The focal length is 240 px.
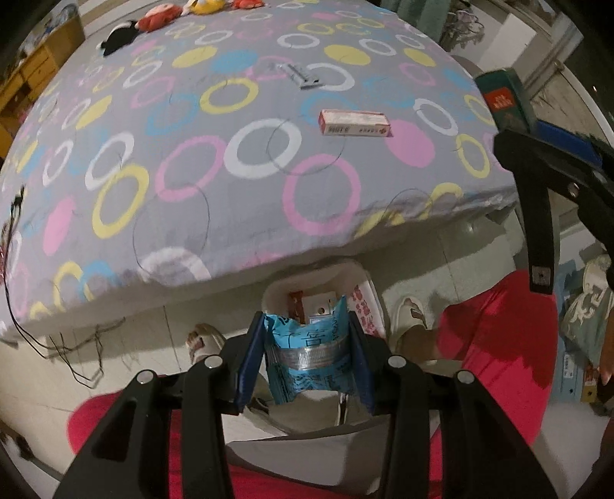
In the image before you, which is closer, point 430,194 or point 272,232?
point 272,232

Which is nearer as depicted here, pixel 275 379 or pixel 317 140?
pixel 275 379

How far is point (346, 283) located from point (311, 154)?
1.183 ft

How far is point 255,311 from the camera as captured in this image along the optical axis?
664 millimetres

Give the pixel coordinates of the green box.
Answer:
[503, 100]

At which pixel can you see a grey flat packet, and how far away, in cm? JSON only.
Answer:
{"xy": [299, 75], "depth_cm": 32.7}

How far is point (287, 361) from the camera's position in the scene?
98 millimetres

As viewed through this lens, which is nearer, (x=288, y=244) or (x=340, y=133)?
(x=288, y=244)

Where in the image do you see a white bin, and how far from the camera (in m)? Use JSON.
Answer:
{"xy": [357, 292], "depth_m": 0.538}

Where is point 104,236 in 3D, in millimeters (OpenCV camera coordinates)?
(-267, -29, 229)

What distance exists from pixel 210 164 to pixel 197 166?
1.8 centimetres

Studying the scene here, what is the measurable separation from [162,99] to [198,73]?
0.310 ft

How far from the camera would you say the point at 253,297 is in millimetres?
673

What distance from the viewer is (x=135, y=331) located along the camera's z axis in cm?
59.7

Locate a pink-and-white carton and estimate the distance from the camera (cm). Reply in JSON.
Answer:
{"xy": [355, 123], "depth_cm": 28.2}

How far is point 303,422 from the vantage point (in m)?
0.59

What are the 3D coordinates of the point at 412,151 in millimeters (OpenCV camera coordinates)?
(166, -166, 311)

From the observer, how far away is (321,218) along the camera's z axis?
0.897ft

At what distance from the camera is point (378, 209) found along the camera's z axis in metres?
0.29

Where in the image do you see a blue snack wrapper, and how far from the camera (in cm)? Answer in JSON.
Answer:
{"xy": [307, 346], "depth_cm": 9.5}

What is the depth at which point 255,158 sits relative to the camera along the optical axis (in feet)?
0.91

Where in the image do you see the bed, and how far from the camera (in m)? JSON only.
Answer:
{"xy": [192, 173], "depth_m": 0.263}

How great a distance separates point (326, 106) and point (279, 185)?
17.6cm
